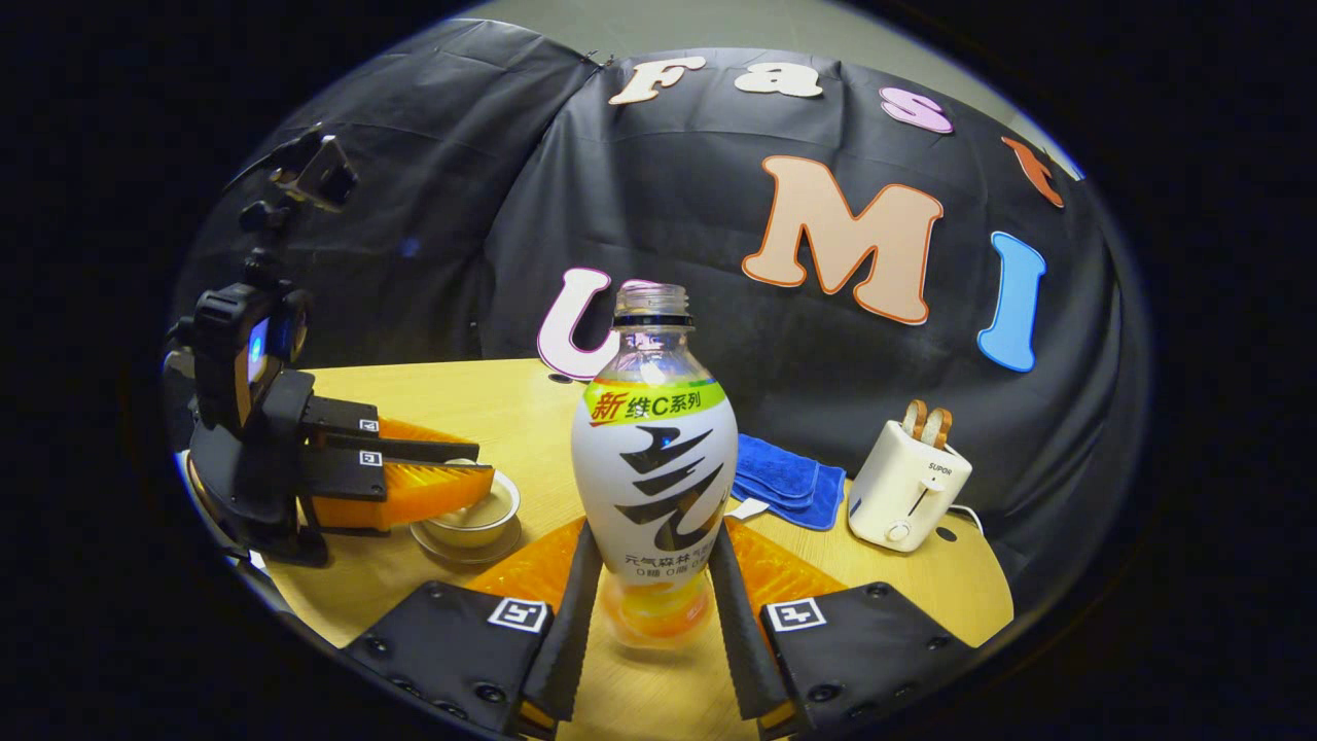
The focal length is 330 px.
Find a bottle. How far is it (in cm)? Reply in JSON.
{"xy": [655, 420], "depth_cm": 9.3}
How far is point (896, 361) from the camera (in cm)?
52.3
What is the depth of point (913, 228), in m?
0.444
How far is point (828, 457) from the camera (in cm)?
61.6
